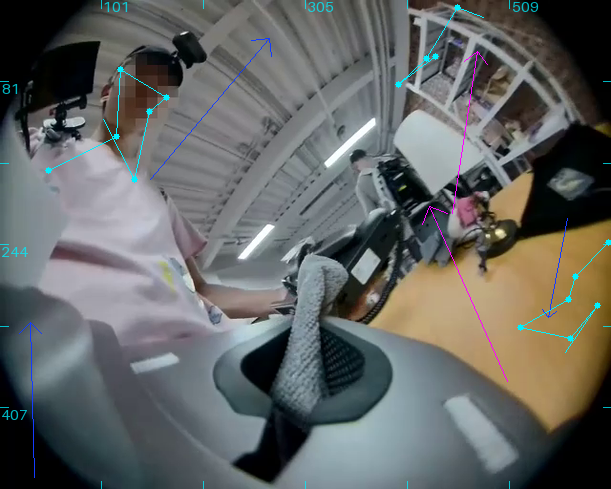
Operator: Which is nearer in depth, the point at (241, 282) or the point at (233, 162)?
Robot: The point at (233, 162).
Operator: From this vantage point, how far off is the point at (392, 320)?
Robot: 0.34 m.
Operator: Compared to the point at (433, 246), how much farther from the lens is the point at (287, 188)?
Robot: 2.81 m.
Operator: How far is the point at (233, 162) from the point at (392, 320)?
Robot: 2.56 m.
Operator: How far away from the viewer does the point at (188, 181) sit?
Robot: 1.63 m.
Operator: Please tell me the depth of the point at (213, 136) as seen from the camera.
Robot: 1.37 m.
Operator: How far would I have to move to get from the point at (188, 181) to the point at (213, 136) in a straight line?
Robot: 0.77 m.
